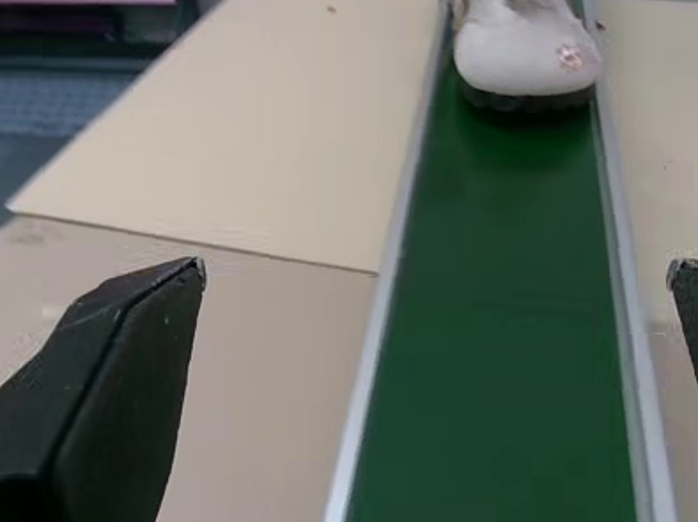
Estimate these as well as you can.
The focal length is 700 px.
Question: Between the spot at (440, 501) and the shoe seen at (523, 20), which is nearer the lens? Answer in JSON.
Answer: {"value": "spot at (440, 501)"}

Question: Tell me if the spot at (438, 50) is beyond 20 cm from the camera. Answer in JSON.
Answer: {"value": true}

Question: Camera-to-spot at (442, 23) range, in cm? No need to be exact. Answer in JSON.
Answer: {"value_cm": 43}

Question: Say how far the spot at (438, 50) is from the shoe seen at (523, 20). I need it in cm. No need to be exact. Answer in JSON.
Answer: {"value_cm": 7}

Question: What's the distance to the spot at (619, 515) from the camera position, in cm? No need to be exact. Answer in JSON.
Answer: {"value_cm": 19}

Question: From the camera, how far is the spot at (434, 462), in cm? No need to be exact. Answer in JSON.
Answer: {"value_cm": 20}

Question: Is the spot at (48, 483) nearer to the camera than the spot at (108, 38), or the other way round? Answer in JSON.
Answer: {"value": "spot at (48, 483)"}

